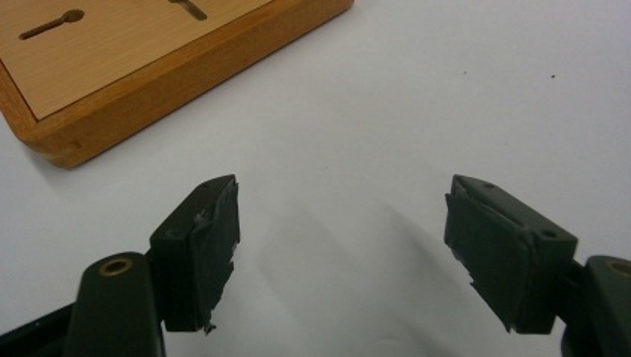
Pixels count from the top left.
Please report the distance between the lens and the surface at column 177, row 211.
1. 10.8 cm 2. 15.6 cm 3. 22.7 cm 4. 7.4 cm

4

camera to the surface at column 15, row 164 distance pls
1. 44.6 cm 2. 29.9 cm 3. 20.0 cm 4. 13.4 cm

4

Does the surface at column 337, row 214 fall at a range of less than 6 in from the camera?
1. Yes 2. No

1

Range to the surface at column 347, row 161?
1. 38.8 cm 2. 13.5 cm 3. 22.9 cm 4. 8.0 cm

2

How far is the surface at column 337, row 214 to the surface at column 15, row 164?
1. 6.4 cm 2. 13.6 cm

2

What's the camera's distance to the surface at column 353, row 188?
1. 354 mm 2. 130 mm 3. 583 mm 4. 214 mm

2

